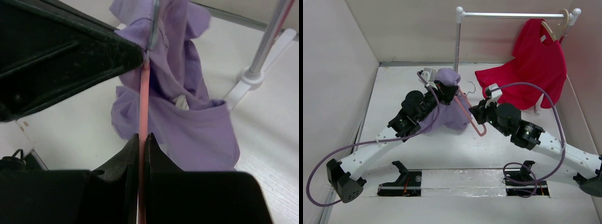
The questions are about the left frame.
Euclidean the spot at pixel x=54, y=123–the pink bar at pixel x=144, y=98 (millimetres): 535
far object the spot at pixel x=33, y=35 vs the spot at pixel x=280, y=53: spot at pixel x=280, y=53
the spot at pixel x=287, y=73 or the pink bar at pixel x=144, y=98 nearer camera: pink bar at pixel x=144, y=98
the spot at pixel x=50, y=12 z-depth (millimetres): 88
